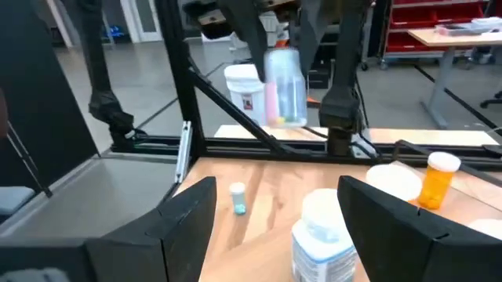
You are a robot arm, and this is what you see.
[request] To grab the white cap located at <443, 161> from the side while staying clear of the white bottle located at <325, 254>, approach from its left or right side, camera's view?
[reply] right
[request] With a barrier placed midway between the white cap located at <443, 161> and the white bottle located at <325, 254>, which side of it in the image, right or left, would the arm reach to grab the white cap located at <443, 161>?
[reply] right
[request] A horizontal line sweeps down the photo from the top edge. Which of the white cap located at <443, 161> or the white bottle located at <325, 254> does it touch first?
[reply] the white cap
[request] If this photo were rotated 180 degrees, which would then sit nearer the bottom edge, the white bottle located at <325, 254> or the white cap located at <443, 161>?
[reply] the white cap
